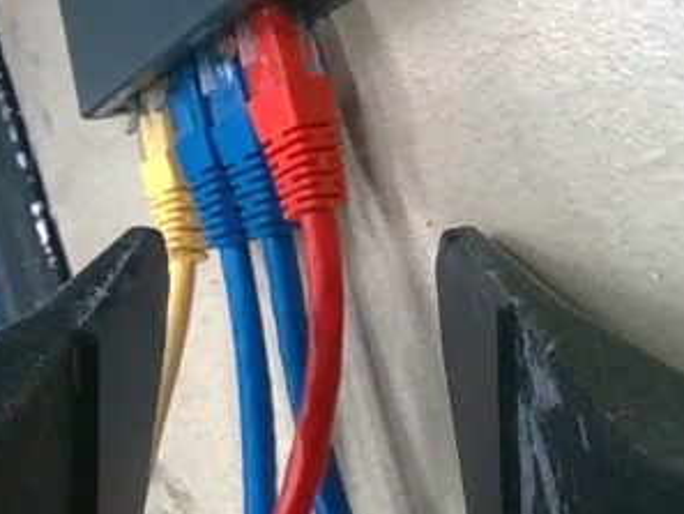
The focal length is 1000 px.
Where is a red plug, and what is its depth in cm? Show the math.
Pixel: (293, 104)
Edges: (252, 124), (333, 97)
Apparent span = √((333 - 252)² + (124 - 97)²) = 85 px
Physical span ≈ 1.4 cm
Distance from the camera = focal length × physical span / apparent span = 1000 × 1.4 / 85 = 16.5 cm
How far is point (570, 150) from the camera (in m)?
0.134
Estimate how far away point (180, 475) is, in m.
0.245
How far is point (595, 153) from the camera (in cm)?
13.1
